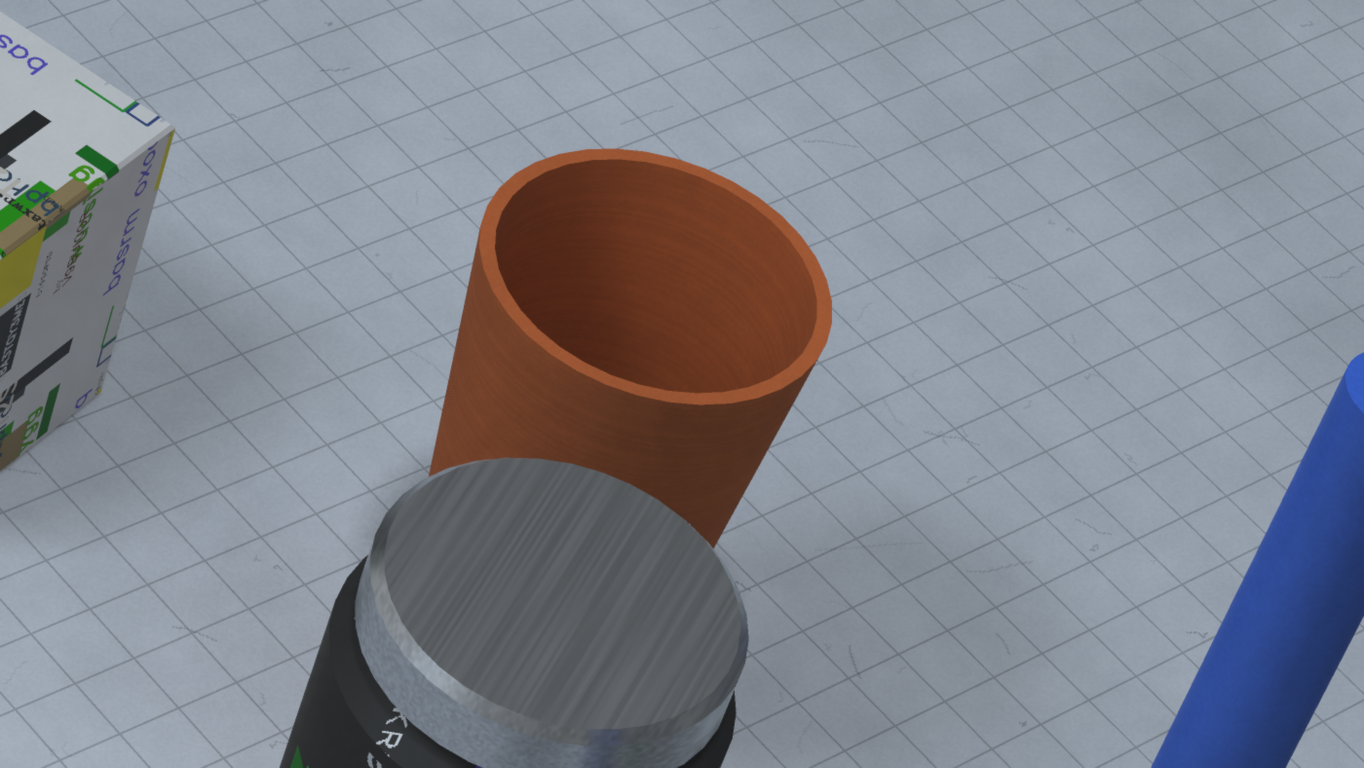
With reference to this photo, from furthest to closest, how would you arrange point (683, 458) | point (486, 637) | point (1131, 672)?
point (1131, 672), point (683, 458), point (486, 637)

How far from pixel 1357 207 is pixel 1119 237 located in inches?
2.62

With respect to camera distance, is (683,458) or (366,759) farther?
(683,458)

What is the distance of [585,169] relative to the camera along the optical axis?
106.4 cm

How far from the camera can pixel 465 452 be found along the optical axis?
1056 mm

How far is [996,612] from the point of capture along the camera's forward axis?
3.839ft

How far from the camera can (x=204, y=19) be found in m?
1.237

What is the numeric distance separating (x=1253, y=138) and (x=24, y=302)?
0.351 metres

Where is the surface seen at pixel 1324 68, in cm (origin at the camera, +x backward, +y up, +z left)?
(-133.7, 7.5, -15.4)

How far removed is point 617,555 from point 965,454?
0.258 metres

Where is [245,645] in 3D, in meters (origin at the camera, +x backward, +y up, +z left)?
(-1.104, -0.052, 0.086)

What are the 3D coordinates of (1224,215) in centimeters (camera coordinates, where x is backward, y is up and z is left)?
(-128.6, 3.9, -12.5)

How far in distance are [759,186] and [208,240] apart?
13.4cm

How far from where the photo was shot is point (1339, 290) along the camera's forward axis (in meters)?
1.278

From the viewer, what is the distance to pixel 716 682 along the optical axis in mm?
940

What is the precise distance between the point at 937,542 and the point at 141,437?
0.561 ft

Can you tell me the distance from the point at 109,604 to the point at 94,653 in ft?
0.046

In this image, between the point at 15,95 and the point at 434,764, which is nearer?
the point at 434,764

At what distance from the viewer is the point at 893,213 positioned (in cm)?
125.4

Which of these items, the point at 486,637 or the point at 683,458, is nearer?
the point at 486,637

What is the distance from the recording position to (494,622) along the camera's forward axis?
936 millimetres

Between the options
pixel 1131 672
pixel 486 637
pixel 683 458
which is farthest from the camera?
pixel 1131 672

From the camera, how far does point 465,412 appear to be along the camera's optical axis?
3.451 feet
